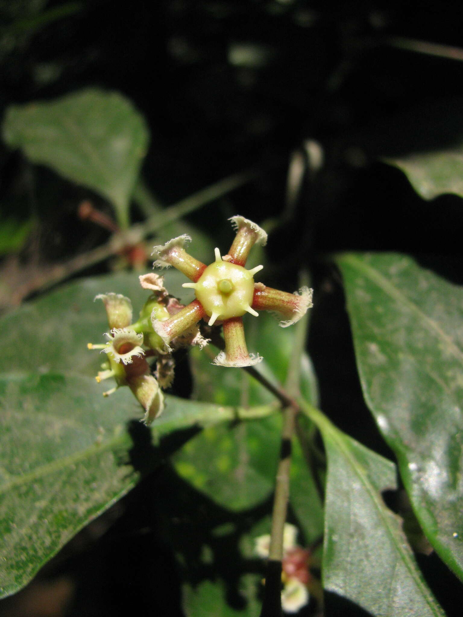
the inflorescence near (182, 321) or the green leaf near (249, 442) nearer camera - the inflorescence
